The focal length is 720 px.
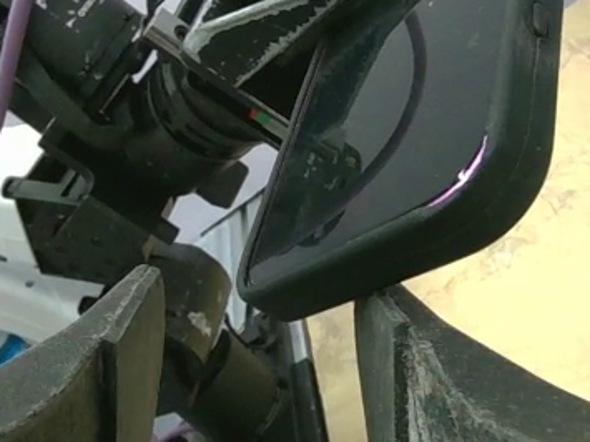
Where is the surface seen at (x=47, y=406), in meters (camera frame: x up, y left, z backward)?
(-0.020, 0.026, -0.075)

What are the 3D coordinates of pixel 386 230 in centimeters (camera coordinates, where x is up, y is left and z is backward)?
(-0.1, -1.4, -11.4)

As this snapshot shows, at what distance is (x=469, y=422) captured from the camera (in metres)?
0.071

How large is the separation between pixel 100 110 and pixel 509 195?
236 mm

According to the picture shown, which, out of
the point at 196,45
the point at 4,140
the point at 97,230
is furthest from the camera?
the point at 4,140

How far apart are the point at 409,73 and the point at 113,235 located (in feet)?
0.780

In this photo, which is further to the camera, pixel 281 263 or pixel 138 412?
pixel 281 263

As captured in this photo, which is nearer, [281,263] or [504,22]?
[504,22]

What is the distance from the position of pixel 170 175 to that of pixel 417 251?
223mm

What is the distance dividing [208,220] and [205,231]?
0.013 meters

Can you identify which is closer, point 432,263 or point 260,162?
point 432,263

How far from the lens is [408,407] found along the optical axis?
0.093m

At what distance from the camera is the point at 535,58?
10.8 centimetres

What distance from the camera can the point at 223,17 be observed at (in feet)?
0.664

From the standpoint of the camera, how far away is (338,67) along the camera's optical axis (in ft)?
0.560

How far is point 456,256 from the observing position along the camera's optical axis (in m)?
0.112

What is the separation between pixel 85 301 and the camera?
40.5cm

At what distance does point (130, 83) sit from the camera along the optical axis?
30.5 cm

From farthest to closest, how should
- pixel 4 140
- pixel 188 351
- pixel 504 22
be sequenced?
pixel 188 351 → pixel 4 140 → pixel 504 22

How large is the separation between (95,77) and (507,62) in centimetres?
22.1

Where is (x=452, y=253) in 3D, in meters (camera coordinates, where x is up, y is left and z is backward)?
(-0.005, -0.024, -0.112)

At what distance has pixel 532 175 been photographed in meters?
0.103

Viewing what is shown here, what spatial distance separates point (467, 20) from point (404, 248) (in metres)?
0.042
